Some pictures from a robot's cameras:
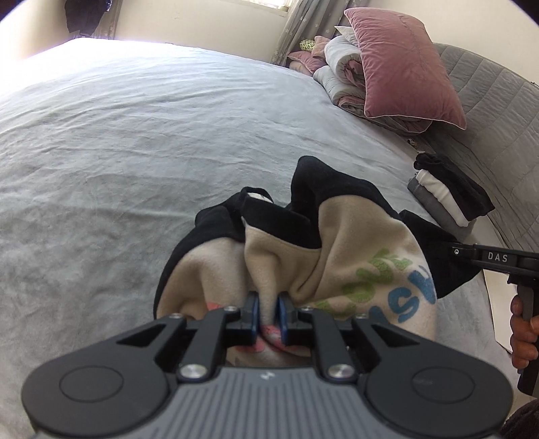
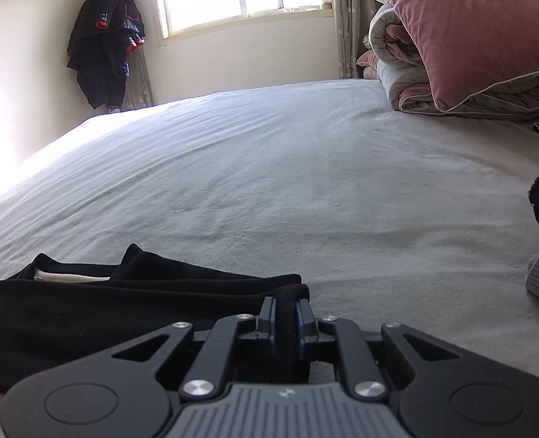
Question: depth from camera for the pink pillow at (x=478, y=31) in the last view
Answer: around 0.325 m

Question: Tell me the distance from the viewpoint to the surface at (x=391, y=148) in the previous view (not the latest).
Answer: around 0.701 m

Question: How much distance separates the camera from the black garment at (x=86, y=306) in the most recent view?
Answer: around 0.191 m

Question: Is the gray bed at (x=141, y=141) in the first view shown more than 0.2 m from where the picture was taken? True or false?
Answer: true

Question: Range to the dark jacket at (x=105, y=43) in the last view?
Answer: around 1.683 m

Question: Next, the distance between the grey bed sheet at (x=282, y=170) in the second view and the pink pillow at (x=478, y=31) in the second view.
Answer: around 0.430 m

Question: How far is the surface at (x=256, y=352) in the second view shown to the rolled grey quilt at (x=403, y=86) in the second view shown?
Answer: around 0.701 m

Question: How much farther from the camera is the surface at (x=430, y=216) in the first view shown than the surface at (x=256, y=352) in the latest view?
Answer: 0.384 m

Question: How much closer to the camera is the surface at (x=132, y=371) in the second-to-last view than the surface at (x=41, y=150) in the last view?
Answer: 0.985 m

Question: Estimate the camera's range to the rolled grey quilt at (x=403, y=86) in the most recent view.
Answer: around 0.596 m

